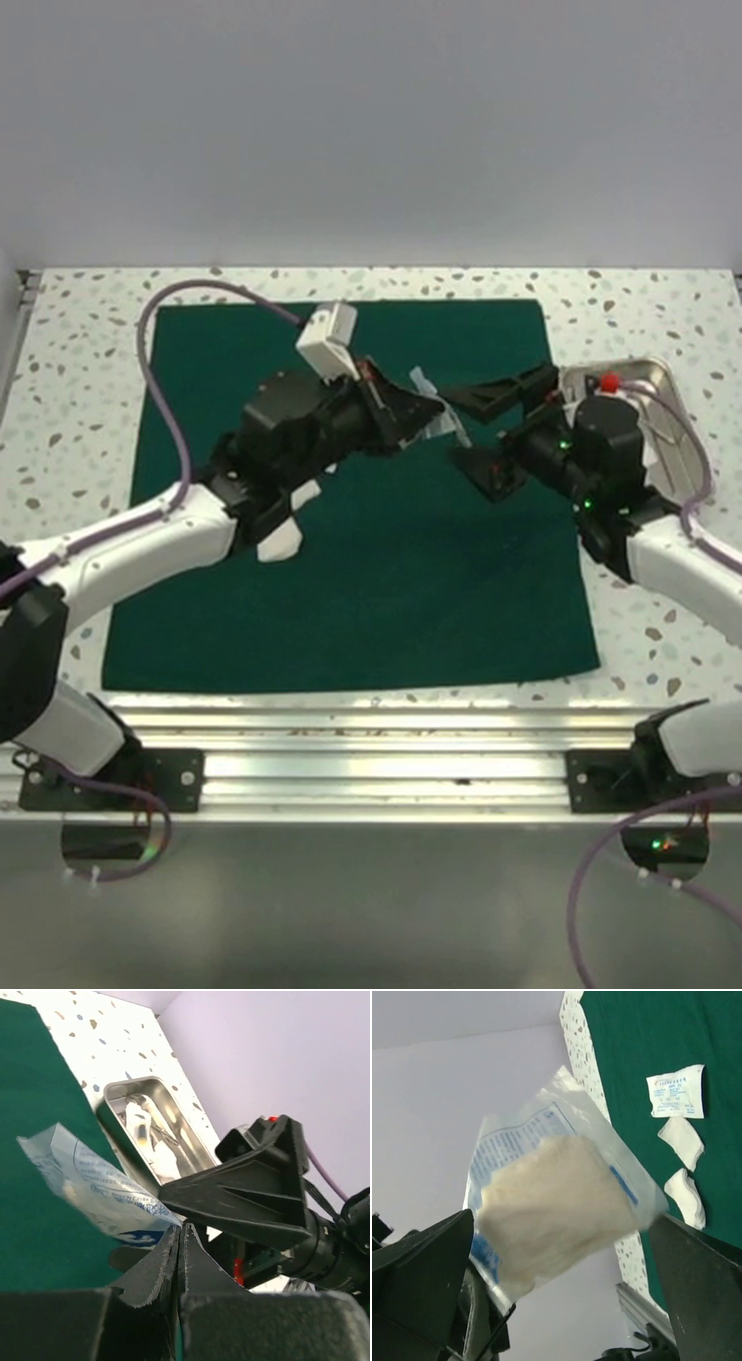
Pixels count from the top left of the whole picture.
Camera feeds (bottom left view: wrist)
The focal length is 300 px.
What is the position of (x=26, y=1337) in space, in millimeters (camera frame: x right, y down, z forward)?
(-16, 16, 31)

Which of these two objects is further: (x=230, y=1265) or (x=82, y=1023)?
(x=82, y=1023)

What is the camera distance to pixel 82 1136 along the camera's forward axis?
427mm

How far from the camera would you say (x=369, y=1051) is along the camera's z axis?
1.723 ft

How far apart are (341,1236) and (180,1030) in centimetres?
65.3

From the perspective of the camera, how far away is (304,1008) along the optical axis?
22.39 inches

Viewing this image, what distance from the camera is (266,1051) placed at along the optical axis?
62.7cm

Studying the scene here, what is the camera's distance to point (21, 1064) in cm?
40.4

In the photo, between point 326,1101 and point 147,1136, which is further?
point 326,1101

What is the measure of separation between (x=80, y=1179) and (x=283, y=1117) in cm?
14.9

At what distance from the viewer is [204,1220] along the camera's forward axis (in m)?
0.155

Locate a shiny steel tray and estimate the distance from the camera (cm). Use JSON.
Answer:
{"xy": [119, 1096], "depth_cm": 51.0}

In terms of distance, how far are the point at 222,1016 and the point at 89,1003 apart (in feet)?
0.922

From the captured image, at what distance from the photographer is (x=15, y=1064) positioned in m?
0.398

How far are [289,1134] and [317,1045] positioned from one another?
46.4 centimetres

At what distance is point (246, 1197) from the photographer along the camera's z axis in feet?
0.564

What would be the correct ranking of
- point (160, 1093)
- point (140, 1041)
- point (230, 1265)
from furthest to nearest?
1. point (140, 1041)
2. point (160, 1093)
3. point (230, 1265)

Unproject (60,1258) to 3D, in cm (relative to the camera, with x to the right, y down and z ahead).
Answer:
(-13.9, 9.2, 33.9)

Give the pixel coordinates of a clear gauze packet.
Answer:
(95, 1184)
